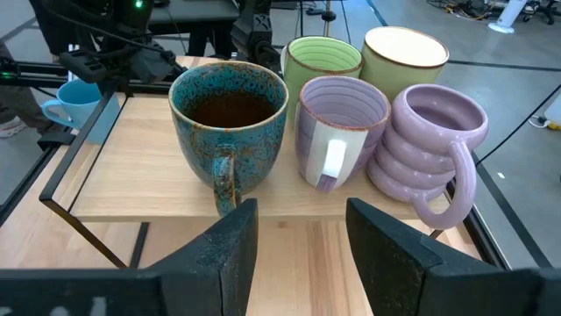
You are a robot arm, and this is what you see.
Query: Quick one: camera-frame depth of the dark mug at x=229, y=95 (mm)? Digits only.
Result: 278
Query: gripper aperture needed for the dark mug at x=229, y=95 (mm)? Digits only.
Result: 101
